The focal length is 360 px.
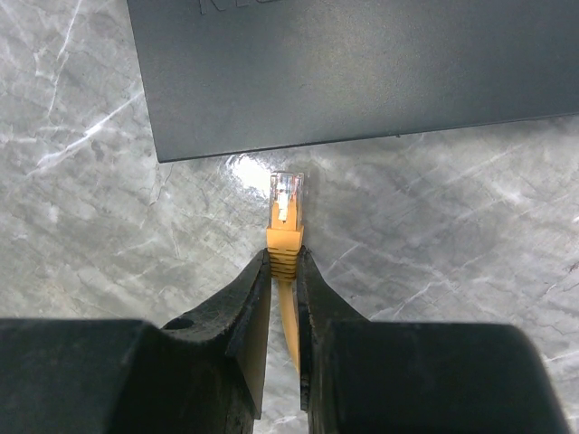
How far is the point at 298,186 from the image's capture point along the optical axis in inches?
5.15

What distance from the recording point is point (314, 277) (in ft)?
0.368

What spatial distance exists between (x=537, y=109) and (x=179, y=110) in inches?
4.37

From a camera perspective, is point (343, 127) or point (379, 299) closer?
point (343, 127)

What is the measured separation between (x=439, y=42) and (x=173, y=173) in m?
0.111

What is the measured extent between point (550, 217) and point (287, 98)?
106 millimetres

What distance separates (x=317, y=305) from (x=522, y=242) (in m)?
0.095

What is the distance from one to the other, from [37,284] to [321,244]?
14.7cm

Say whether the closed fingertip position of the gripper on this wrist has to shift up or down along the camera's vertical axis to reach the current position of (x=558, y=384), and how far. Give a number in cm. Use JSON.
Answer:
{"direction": "down", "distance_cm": 5.2}

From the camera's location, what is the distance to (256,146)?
0.119 m

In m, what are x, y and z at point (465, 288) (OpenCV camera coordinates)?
(0.068, 0.030, 0.143)

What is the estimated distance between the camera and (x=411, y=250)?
14.3cm

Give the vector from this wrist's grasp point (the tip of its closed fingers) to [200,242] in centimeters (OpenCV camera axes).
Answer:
(-3.7, -0.6, 0.8)

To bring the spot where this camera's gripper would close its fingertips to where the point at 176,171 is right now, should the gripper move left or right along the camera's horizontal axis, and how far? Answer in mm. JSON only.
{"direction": "left", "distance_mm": 45}

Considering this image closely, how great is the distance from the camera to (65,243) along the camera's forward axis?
0.170 meters

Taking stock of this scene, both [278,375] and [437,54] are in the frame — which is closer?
[437,54]

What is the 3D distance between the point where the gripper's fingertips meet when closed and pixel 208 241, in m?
0.035

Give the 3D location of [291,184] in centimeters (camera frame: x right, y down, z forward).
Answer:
(-0.2, -1.1, 13.0)

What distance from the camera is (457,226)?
0.138 meters

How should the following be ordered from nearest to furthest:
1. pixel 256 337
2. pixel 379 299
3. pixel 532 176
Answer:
pixel 256 337 < pixel 532 176 < pixel 379 299

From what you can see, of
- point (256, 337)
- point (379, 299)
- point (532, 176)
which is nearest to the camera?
point (256, 337)

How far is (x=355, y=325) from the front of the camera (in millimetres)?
34

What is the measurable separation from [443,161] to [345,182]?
0.123 ft

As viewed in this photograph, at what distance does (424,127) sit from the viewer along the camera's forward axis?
109 millimetres

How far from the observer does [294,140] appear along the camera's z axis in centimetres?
11.6

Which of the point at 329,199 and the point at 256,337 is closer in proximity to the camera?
the point at 256,337

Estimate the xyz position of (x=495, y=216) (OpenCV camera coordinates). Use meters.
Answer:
(0.076, 0.001, 0.134)
